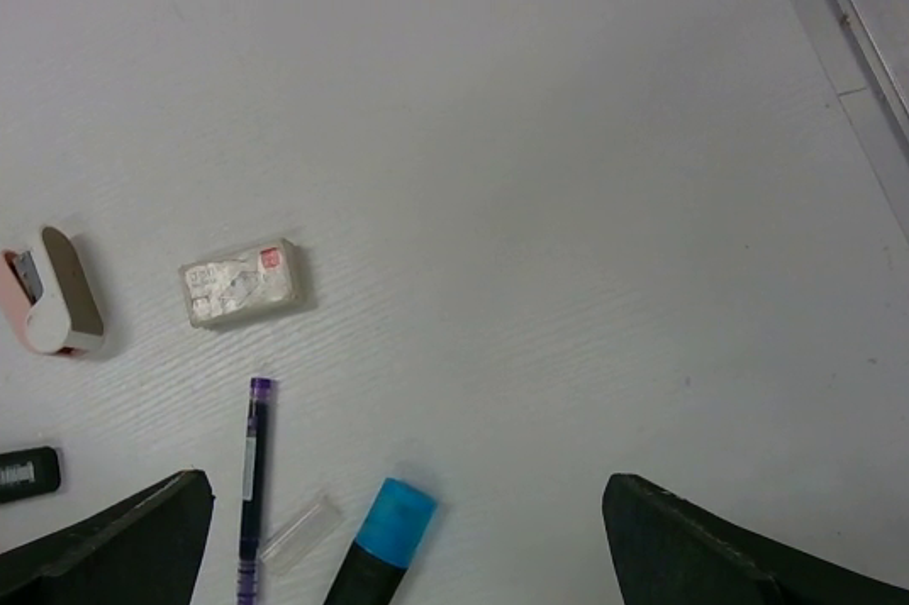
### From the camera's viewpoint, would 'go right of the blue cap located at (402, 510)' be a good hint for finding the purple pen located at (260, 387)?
No.

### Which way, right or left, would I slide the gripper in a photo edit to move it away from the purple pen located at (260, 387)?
Right.

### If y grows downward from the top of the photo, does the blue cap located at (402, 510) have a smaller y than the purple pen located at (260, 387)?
No.

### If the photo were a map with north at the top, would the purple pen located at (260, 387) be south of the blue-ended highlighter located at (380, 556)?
No.

